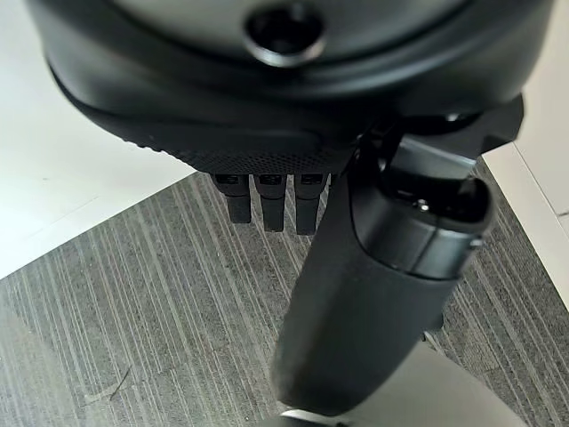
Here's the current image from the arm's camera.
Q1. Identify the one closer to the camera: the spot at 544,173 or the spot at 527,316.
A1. The spot at 544,173

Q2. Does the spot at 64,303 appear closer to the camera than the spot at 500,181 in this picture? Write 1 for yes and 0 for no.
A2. 0

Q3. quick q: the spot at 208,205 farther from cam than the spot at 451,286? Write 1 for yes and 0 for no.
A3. 1

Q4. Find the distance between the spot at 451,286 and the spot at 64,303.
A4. 0.816 metres

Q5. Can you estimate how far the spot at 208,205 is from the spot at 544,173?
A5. 0.595 metres

